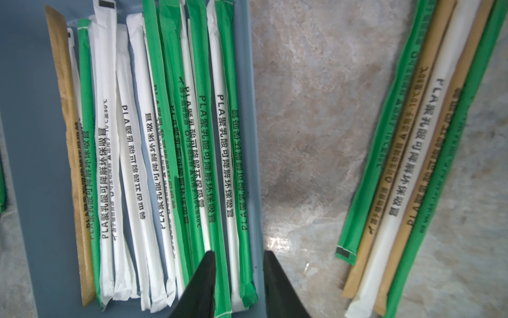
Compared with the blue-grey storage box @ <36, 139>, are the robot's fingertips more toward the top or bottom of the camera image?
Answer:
bottom
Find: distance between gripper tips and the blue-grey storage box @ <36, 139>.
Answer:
around 194 mm
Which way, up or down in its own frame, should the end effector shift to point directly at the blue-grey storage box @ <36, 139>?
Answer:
up
